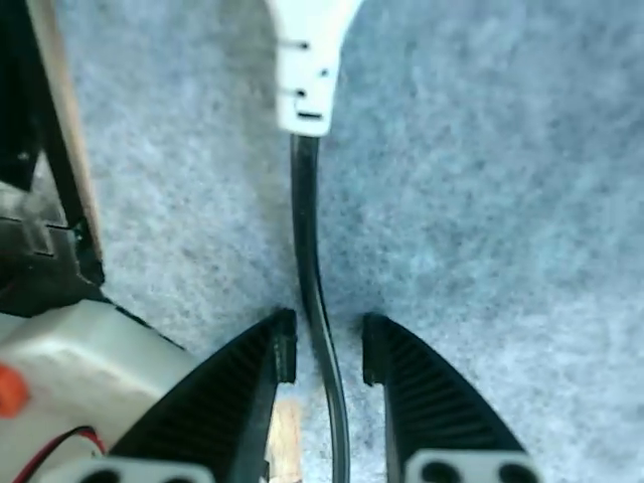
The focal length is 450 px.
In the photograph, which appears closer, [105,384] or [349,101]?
[349,101]

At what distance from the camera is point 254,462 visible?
0.308 ft

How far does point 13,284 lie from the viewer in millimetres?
150

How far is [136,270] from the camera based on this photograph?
136mm

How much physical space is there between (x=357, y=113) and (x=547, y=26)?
0.037m

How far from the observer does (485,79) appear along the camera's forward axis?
8.6 cm

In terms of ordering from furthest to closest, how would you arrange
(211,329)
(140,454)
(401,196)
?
(211,329)
(401,196)
(140,454)

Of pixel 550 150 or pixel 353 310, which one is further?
pixel 353 310

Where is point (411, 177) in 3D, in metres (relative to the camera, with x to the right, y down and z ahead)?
(0.017, -0.014, 0.101)

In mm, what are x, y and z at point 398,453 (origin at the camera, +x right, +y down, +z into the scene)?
(12, 38, 82)

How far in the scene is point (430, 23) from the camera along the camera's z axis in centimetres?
8.2

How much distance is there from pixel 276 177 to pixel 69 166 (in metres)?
0.056

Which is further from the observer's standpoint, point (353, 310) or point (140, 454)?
point (353, 310)

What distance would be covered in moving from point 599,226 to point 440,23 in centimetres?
5.5

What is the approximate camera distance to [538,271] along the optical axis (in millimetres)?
108

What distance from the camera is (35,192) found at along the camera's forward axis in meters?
0.125

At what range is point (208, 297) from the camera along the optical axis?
0.137 m

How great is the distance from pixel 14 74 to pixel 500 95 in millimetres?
107

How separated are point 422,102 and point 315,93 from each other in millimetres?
21

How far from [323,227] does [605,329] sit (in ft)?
0.245

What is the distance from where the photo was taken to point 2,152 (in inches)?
4.54

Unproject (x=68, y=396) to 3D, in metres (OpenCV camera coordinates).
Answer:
(-0.093, 0.055, 0.160)

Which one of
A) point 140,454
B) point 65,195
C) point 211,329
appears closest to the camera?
point 140,454
